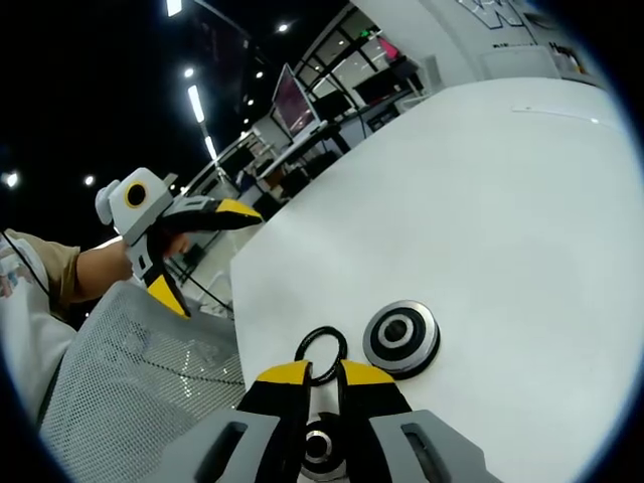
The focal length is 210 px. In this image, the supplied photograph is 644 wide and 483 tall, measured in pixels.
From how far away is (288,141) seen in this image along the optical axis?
384.2 cm

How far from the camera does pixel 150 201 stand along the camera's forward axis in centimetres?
17.2

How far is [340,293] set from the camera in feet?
0.591

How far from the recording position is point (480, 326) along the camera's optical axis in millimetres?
89

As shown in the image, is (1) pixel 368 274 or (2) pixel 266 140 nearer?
(1) pixel 368 274

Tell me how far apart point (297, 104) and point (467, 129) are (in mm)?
526

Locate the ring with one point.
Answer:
[322, 354]

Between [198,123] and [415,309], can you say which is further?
[198,123]

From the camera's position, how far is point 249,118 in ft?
11.557

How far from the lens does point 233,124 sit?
3442mm

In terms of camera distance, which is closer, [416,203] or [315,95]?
[416,203]

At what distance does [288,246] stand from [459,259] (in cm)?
24.9

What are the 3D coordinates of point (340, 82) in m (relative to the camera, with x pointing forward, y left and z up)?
(2.708, -0.270, 2.944)

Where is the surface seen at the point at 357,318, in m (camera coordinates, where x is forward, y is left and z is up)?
(0.150, -0.024, -0.046)

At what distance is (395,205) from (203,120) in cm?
355.1

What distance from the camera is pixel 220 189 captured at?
360.5 centimetres

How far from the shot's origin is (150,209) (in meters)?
0.175

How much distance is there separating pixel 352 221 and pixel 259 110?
15.231 ft
